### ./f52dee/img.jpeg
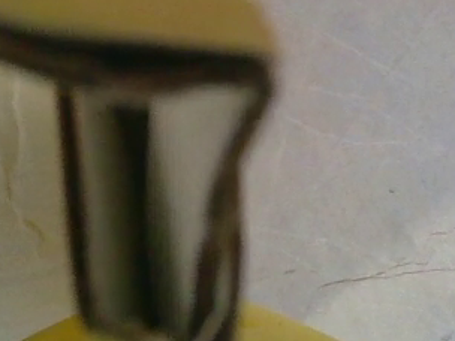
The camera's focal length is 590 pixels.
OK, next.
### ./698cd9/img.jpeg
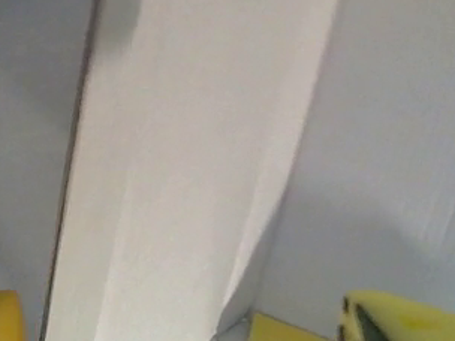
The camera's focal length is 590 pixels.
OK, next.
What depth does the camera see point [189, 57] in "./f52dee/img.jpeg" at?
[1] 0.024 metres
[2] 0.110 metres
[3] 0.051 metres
[2] 0.110 metres
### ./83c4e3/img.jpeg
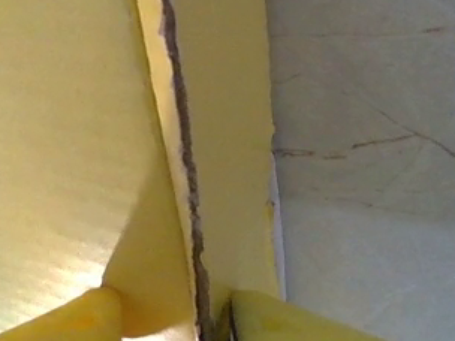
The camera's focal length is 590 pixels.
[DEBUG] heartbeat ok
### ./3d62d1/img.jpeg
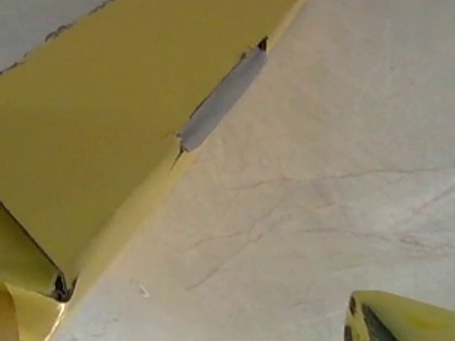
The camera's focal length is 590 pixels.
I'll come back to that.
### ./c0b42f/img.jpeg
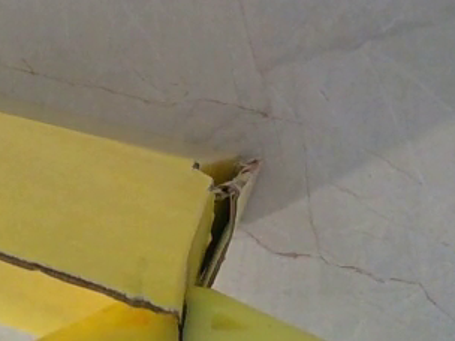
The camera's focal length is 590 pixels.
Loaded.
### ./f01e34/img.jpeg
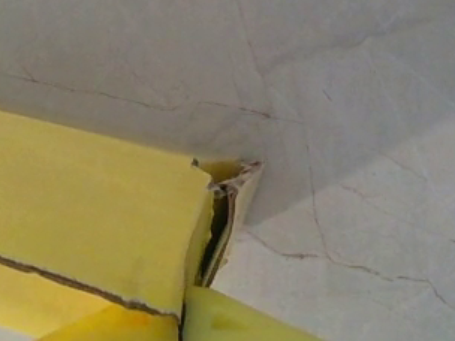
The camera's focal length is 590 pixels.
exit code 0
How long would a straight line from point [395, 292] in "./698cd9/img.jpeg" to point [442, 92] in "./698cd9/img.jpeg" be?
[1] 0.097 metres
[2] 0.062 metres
[1] 0.097 metres
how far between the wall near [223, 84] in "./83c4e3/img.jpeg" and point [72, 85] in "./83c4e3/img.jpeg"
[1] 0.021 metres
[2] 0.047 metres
[1] 0.021 metres
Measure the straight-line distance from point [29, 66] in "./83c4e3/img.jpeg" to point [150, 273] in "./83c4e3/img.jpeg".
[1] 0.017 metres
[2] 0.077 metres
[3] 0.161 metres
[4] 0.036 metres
[4] 0.036 metres
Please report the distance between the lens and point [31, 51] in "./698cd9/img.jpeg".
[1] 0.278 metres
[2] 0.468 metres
[1] 0.278 metres
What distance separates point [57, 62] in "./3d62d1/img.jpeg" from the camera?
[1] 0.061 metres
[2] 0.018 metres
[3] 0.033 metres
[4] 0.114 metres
[4] 0.114 metres
